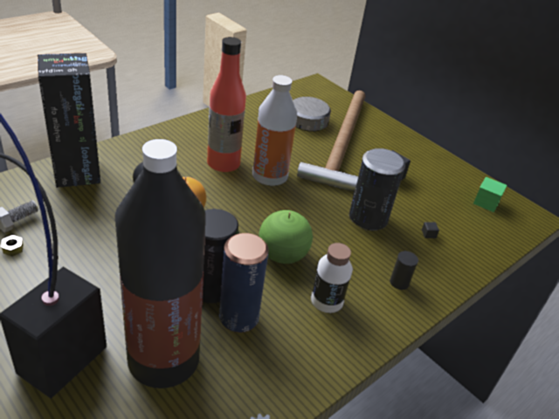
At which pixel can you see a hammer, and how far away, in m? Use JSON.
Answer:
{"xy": [337, 153], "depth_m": 1.076}

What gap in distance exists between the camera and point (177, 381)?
2.272 feet

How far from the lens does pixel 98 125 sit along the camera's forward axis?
235.2cm

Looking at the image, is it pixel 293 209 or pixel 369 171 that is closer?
pixel 369 171

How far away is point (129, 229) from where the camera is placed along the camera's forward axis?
0.547 m

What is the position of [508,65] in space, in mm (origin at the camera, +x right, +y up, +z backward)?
(454, 286, -1160)

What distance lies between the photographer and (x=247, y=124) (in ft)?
3.822

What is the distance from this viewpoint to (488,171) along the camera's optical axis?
4.208 ft

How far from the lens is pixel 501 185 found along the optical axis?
1.033 m

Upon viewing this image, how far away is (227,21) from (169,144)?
1898 millimetres

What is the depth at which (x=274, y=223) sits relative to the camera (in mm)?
839

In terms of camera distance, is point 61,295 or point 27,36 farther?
point 27,36

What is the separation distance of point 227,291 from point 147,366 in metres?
0.129

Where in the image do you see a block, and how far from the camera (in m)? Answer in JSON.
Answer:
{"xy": [489, 194], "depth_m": 1.019}

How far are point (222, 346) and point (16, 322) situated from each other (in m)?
0.251

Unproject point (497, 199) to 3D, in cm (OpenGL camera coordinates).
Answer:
(37.8, 1.7, -101.6)

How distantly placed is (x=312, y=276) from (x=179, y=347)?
10.58 inches

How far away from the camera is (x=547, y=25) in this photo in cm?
107.7

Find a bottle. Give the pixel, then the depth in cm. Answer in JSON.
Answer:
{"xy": [161, 270], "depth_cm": 56.6}
